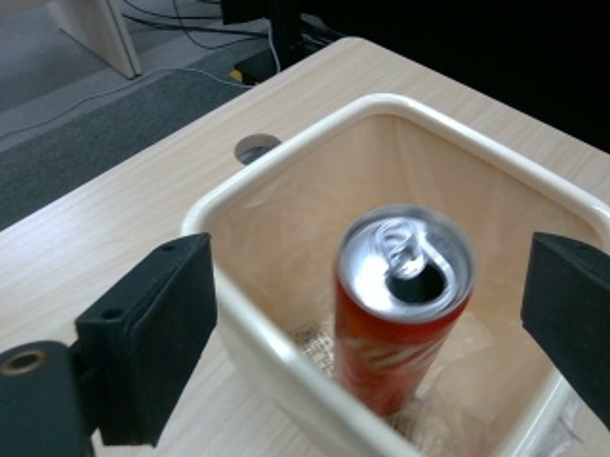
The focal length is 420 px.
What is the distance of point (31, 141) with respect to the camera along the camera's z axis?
143.0 cm

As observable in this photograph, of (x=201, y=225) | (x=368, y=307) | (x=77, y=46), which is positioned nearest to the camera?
(x=368, y=307)

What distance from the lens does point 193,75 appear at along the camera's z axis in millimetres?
1648

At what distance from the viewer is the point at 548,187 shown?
19.6cm

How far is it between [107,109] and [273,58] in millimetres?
639

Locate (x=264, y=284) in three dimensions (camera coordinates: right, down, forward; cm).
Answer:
(-2.4, 3.3, 24.7)

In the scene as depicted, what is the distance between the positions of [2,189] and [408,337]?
4.883ft

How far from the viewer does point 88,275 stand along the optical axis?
1.116 ft

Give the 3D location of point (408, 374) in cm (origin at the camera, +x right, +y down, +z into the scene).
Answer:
(4.9, 6.9, 19.1)

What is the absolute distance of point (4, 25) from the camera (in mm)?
1889

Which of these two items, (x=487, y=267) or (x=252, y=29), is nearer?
(x=487, y=267)

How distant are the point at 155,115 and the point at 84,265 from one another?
128.4 centimetres

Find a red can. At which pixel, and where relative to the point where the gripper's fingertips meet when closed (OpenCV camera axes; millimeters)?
(399,315), offset (16, 25, 39)

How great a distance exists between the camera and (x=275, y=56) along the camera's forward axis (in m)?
1.590

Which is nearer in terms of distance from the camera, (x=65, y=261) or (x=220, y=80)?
(x=65, y=261)

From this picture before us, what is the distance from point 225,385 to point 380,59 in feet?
1.426

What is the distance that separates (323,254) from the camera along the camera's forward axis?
282 millimetres

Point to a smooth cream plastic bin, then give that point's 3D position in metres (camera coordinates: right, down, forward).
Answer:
(269,347), at (-0.012, 0.042, 0.146)

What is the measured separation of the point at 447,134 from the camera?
22.2 centimetres
